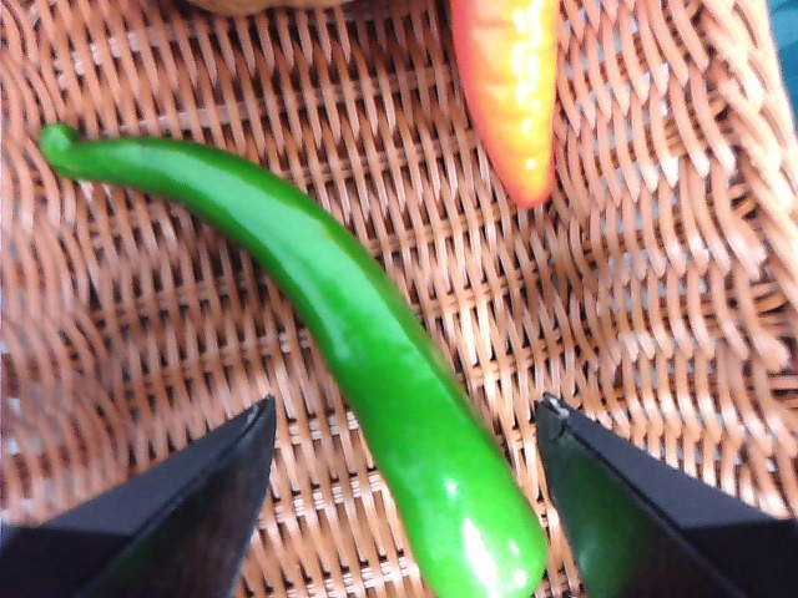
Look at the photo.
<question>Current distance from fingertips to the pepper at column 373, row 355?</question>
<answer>around 1.6 cm</answer>
